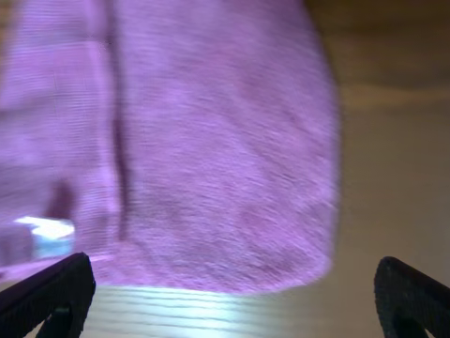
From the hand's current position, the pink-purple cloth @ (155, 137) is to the left.
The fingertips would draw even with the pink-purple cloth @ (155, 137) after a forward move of 117 millimetres.
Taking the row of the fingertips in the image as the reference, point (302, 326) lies below it.
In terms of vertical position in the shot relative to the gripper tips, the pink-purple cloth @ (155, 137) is further up.
